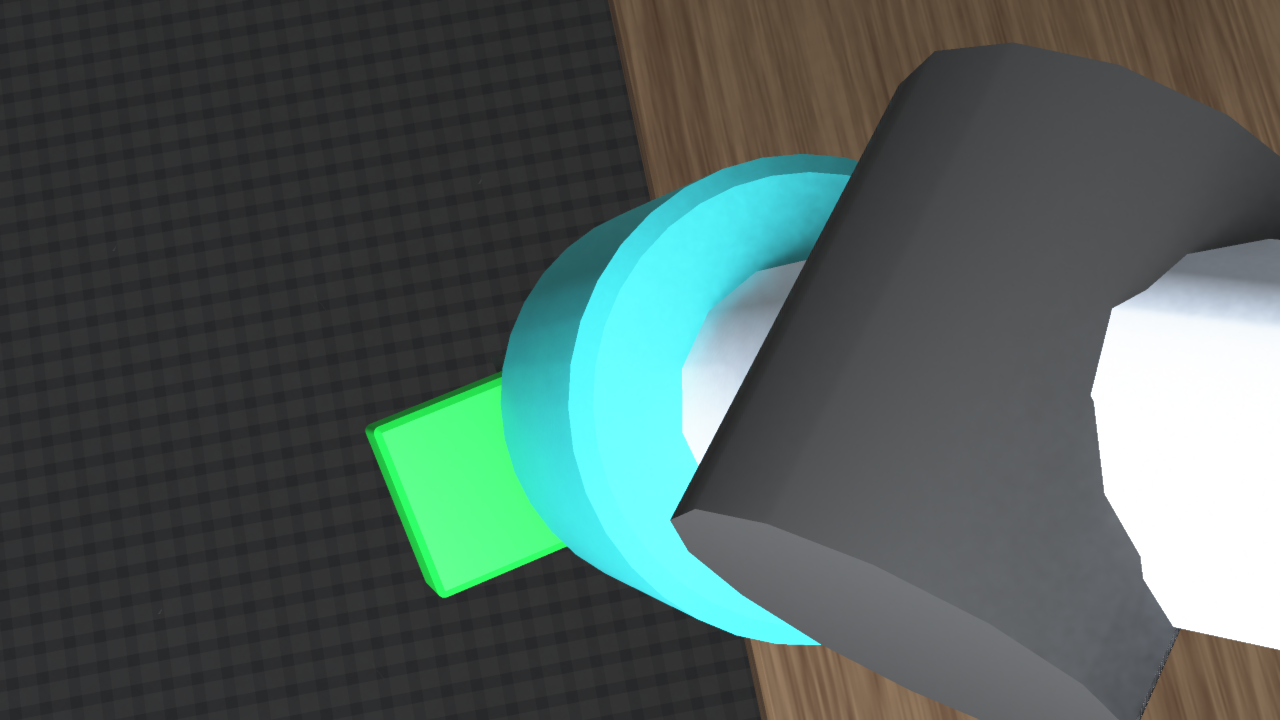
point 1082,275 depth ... 7.4 inches
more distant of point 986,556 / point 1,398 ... Point 1,398
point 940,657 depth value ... 8.0 inches
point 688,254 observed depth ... 10.9 inches
